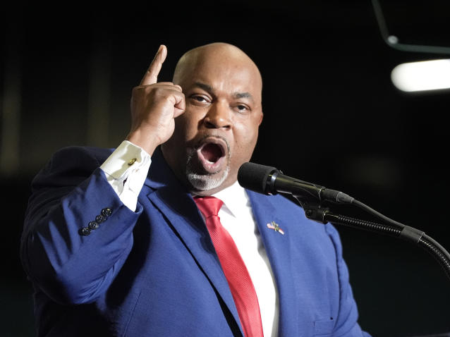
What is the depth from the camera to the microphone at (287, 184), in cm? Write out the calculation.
Opposite edges: (238, 173), (353, 202)
Real size parallel to the image plane ≈ 14.2 cm
Apparent size = sqrt((353 - 238)^2 + (202 - 173)^2) = 119 px
Focal length ≈ 4800 px
Depth = focal length * real size / apparent size = 4800 * 14.2 / 119 = 572.8 cm
